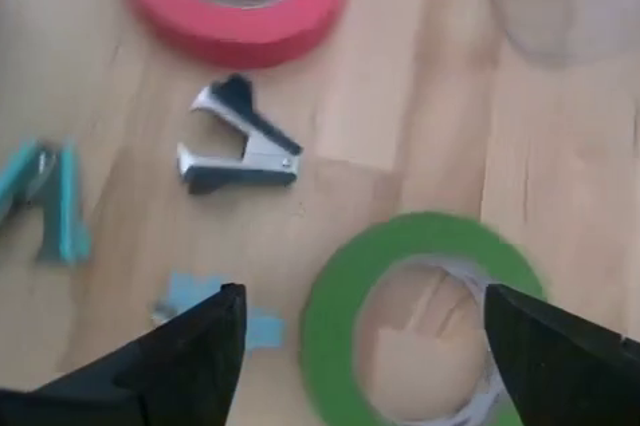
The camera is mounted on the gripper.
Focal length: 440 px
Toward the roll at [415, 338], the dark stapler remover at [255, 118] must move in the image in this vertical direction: down.
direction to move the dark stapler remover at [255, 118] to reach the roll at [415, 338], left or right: right
